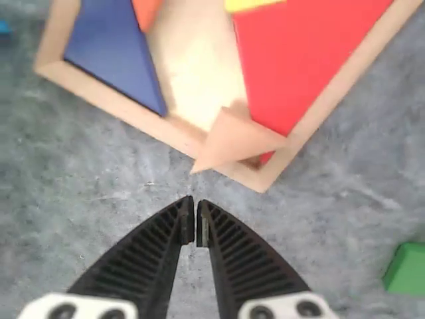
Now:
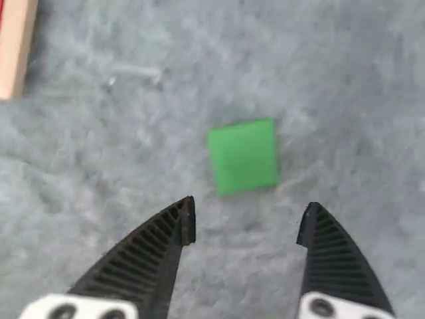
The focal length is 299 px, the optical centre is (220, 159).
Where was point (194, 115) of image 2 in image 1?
[397, 230]
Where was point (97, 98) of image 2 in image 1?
[324, 201]
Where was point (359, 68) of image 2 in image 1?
out of view
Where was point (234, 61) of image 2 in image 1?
out of view
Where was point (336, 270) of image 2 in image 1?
on the gripper
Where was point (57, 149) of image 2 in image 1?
[274, 229]
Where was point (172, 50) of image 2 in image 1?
[409, 181]
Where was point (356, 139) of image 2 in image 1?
out of view
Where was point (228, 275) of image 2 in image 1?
out of view
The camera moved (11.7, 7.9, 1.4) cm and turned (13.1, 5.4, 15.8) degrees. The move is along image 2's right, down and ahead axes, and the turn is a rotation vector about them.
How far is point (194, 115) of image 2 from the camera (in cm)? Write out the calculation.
Same point in image 1: (397, 230)
Lens distortion: small
Corrected for the turn = (397, 230) rotated by (-13.1, -5.4, -15.8) degrees = (392, 251)
Shift in x = 392 − 194 = 198 px
Pixels from centre = 392 − 220 = 172 px
Depth = (focal length × move right − pixels from centre × move ahead) ÷ shift = (299 × 11.7 − 172 × 1.4) ÷ 198 = (3498.3 − 240.8) ÷ 198 = 3257.5 ÷ 198 = 16.5 cm
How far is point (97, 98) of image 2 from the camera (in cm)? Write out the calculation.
Same point in image 1: (324, 201)
Lens distortion: small
Corrected for the turn = (324, 201) rotated by (-13.1, -5.4, -15.8) degrees = (315, 243)
Shift in x = 315 − 97 = 218 px
Pixels from centre = 315 − 220 = 95 px
Depth = (focal length × move right − pixels from centre × move ahead) ÷ shift = (299 × 11.7 − 95 × 1.4) ÷ 218 = (3498.3 − 133) ÷ 218 = 3365.3 ÷ 218 = 15.4 cm
